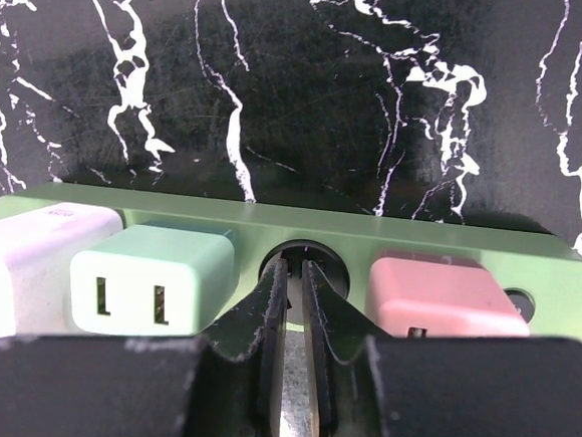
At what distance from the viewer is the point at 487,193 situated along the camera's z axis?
16.4 cm

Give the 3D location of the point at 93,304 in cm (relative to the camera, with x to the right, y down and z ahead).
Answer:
(-5.8, 2.5, 11.5)

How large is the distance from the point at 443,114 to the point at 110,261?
0.436 ft

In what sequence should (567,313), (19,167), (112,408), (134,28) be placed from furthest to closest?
(19,167) > (134,28) > (567,313) > (112,408)

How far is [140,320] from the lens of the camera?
0.373 feet

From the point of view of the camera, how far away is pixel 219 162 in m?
0.177

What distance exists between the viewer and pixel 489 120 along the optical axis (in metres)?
0.155

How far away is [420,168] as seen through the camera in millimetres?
165

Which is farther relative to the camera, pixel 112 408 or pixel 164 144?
pixel 164 144

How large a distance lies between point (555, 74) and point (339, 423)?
0.153 meters

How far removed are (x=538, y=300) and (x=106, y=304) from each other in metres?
0.149

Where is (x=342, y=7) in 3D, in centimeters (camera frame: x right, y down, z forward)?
(2.0, -8.1, 15.1)

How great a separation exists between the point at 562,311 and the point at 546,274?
0.057 feet

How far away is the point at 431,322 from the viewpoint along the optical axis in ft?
0.344

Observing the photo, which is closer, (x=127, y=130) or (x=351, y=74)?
(x=351, y=74)

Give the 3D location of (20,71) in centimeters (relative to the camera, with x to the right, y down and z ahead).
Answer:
(-12.2, -6.6, 17.8)

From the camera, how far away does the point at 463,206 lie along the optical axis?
0.549 feet

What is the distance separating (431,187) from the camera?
0.167 meters

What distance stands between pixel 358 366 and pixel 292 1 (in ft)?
0.492

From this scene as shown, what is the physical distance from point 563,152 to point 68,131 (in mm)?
216

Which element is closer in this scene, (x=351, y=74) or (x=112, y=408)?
(x=112, y=408)

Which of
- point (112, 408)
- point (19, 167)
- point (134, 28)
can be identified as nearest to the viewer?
point (112, 408)

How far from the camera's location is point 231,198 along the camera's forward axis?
0.598 ft
